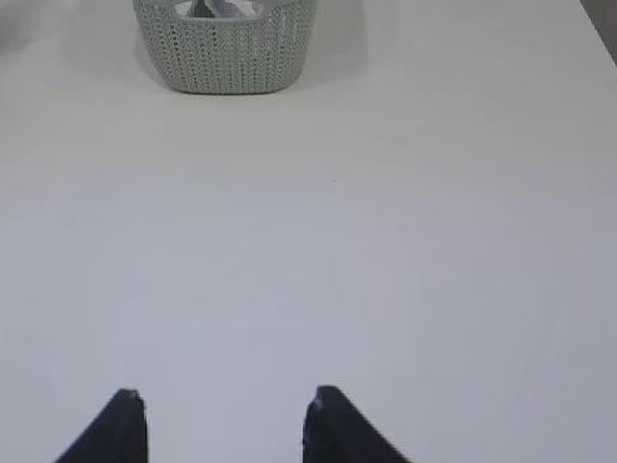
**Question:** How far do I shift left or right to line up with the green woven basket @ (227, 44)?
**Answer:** Right: 1.2 centimeters

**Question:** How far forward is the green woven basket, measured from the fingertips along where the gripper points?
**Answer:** 41.5 centimeters

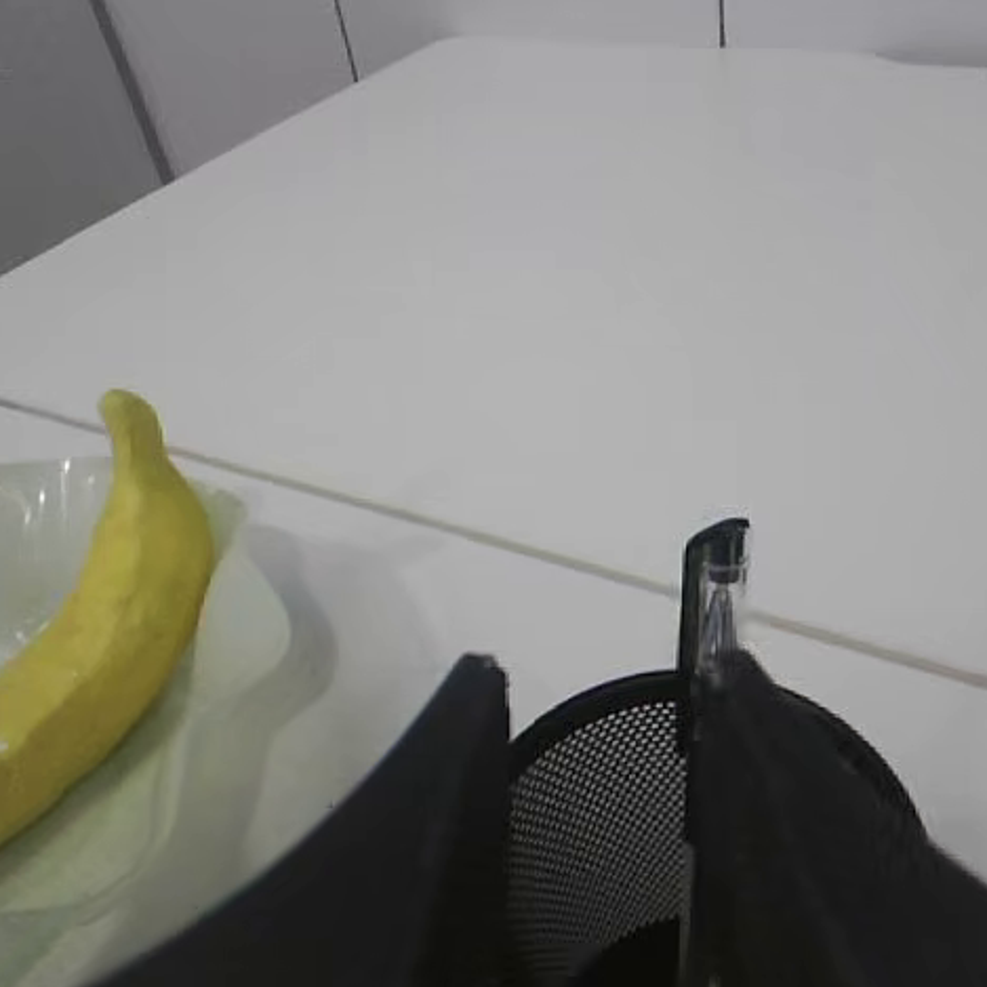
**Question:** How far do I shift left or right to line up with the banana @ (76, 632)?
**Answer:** Left: 16.0 centimeters

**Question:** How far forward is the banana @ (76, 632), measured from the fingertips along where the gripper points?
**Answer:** 18.1 centimeters

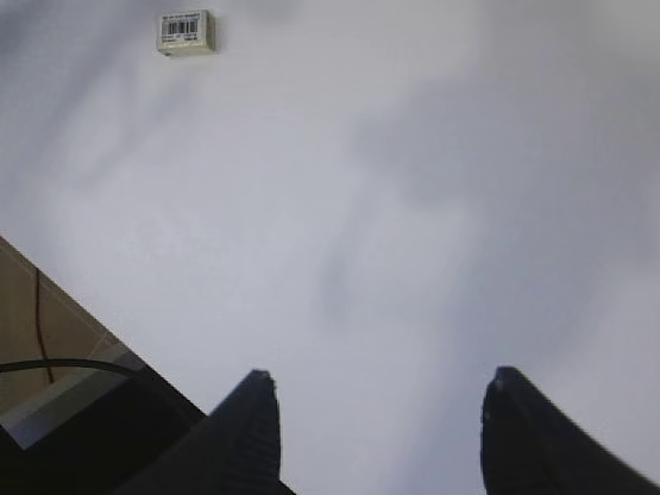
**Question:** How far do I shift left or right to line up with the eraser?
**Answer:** Left: 10.7 centimeters

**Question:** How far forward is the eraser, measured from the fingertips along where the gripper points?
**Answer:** 27.6 centimeters

